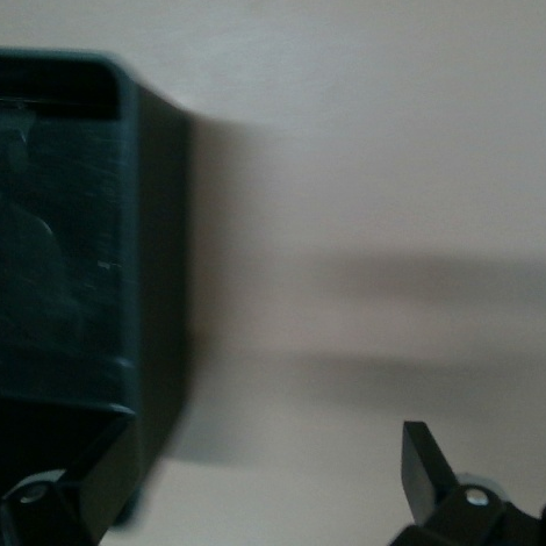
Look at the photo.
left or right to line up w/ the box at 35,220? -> Left
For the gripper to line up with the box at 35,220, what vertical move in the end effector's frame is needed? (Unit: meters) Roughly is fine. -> 0.08 m up
